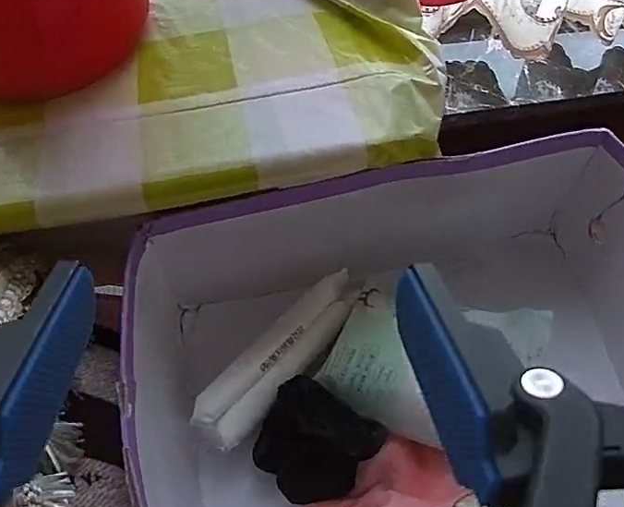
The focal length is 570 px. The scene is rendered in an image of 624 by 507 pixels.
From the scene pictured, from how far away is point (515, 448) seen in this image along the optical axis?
0.253 ft

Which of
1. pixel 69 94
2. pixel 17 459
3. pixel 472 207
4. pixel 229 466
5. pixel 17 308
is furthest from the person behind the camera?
pixel 472 207

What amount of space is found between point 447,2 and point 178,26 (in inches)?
12.56

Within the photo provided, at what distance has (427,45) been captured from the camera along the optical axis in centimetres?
32.1

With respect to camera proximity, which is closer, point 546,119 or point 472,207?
point 472,207

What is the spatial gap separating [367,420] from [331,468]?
1.37 inches

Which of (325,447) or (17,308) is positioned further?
(325,447)

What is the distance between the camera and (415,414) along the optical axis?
0.308 meters

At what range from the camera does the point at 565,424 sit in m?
0.075

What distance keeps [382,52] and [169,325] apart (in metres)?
0.206

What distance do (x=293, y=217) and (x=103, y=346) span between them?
0.424 ft

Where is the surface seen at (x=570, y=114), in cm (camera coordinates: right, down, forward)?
(55.7, -26.7, 110.2)

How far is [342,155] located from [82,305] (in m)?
0.190

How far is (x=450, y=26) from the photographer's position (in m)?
1.029

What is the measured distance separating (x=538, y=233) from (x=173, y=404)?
29.1 cm

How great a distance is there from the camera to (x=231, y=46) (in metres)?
0.319

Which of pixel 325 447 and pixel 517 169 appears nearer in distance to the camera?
pixel 325 447

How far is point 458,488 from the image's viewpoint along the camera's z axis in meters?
0.299

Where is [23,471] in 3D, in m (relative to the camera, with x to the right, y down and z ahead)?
(-0.043, 0.037, 0.077)

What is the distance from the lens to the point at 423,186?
32.8 centimetres

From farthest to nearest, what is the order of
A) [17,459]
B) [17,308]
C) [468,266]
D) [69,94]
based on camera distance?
[468,266] → [69,94] → [17,308] → [17,459]

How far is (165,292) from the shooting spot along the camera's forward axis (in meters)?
0.331

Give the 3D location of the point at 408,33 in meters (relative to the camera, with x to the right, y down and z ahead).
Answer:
(0.059, -0.127, 0.315)
